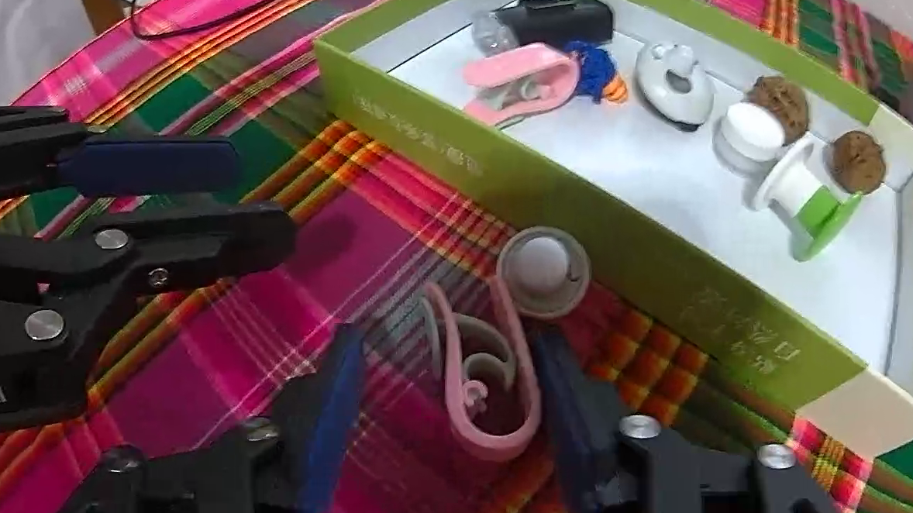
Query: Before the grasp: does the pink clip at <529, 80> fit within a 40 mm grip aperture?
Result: Yes
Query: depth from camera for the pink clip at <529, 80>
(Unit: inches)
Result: 6.6 in
